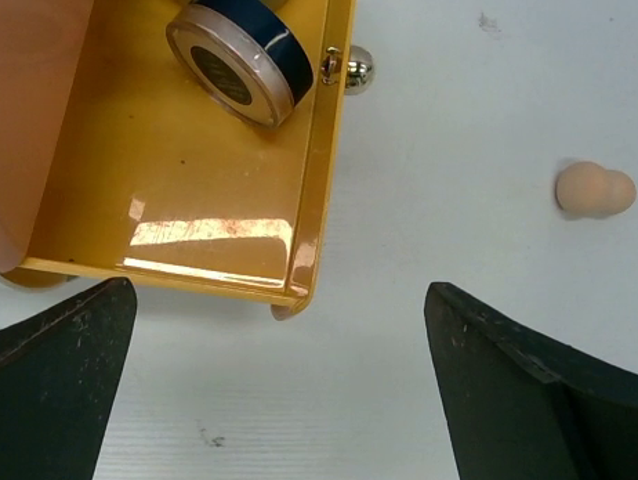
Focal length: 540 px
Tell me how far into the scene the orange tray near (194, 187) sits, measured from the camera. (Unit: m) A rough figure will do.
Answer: 0.26 metres
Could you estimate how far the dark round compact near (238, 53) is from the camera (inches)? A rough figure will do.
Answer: 8 inches
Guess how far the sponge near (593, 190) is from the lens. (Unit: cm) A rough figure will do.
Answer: 38 centimetres
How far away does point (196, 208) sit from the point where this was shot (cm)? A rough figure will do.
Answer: 26 centimetres
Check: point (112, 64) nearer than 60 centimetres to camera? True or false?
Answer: true
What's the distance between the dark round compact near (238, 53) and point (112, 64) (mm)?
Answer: 85 millimetres
